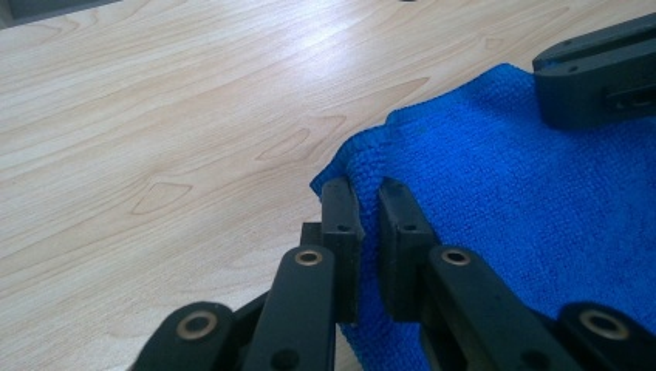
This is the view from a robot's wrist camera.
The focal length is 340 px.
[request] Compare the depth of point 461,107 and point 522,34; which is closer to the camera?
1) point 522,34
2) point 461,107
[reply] 2)
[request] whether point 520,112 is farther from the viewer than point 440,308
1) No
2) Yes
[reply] 2)
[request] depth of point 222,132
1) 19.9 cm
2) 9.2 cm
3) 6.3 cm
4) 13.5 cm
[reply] 1)
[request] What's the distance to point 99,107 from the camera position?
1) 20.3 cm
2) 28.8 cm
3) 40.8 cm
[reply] 1)
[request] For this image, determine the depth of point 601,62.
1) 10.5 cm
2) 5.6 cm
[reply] 1)
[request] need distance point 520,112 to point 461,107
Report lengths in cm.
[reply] 2.2 cm
